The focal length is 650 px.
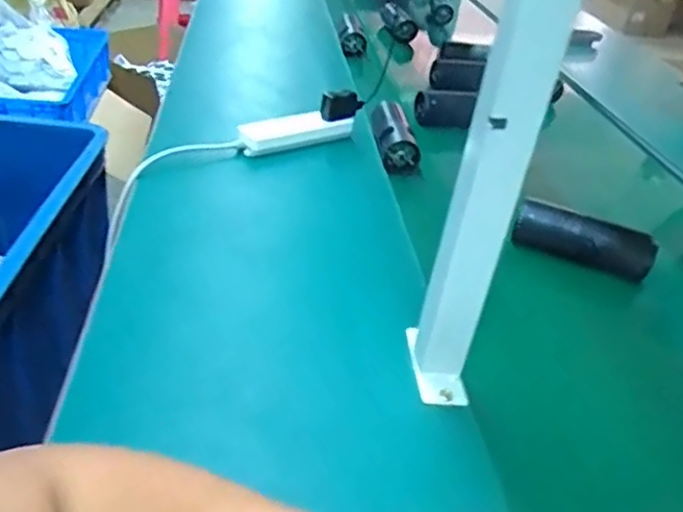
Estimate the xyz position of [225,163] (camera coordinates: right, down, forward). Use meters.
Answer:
(-0.158, -0.125, 0.879)

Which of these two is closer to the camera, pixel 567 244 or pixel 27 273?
pixel 27 273

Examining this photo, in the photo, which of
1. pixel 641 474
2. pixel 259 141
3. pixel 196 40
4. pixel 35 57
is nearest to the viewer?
pixel 641 474

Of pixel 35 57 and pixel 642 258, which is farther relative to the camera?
pixel 35 57

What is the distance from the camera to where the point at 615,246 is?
812mm

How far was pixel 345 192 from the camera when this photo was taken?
0.875m

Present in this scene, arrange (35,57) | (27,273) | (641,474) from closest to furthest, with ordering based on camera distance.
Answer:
(27,273), (641,474), (35,57)

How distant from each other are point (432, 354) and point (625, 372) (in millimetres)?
353

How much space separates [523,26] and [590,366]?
0.510 m

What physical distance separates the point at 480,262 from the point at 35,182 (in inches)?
30.14

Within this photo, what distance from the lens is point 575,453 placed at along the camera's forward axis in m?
0.771

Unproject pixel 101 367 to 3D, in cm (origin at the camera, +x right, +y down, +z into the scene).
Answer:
(-25.7, 12.0, 68.4)

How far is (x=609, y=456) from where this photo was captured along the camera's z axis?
0.775 metres

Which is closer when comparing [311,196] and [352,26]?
[311,196]

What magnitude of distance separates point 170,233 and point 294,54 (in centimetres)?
96.9

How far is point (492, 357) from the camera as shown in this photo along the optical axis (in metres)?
0.786

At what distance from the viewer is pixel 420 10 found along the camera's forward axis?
6.753ft

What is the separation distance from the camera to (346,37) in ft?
4.559

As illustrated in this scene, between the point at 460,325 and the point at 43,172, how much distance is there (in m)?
0.729

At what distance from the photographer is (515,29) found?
43.5cm

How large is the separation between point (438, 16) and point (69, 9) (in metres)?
1.292

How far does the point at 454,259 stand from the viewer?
0.533m

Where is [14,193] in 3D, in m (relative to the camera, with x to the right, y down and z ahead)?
(-0.523, -0.101, 1.014)
